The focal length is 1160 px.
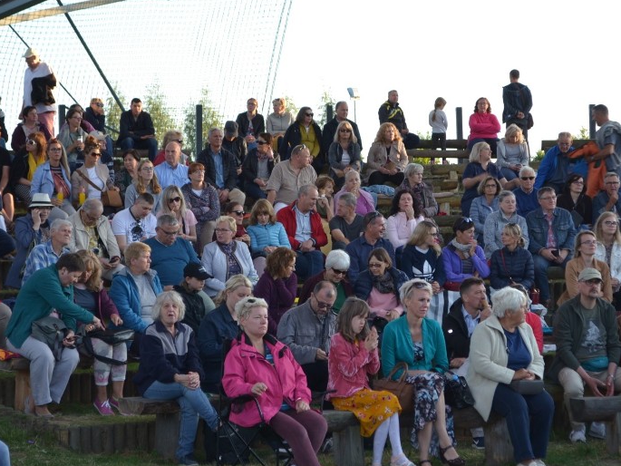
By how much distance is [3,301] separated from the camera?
1043 cm

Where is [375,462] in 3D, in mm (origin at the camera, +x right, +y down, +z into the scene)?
(434, 1528, 7699)

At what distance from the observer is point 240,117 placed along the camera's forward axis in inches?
666

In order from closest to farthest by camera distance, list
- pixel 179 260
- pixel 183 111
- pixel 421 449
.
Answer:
pixel 421 449, pixel 179 260, pixel 183 111

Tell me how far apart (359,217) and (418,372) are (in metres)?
4.29

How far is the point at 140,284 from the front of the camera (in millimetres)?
9650

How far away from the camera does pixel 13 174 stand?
13.4 m

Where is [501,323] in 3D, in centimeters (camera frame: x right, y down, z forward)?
(139, 65, 839)

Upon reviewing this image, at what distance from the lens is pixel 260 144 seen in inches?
580

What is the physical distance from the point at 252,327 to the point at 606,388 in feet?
10.2

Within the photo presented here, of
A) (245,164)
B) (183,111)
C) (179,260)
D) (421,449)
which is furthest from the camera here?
(183,111)

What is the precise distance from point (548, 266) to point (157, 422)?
18.0 feet

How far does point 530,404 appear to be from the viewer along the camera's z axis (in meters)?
8.16

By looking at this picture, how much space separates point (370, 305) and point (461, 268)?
1.62 metres

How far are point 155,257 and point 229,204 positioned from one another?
1.60m

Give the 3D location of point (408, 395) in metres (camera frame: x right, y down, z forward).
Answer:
(0.68, 1.12, 7.99)

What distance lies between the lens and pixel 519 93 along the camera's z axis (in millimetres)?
18781

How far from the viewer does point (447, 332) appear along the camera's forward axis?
29.8 ft

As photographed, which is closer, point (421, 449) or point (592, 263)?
point (421, 449)

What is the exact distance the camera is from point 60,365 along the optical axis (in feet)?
29.1

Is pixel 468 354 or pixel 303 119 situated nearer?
pixel 468 354

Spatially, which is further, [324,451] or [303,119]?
[303,119]

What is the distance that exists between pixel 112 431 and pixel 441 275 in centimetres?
367
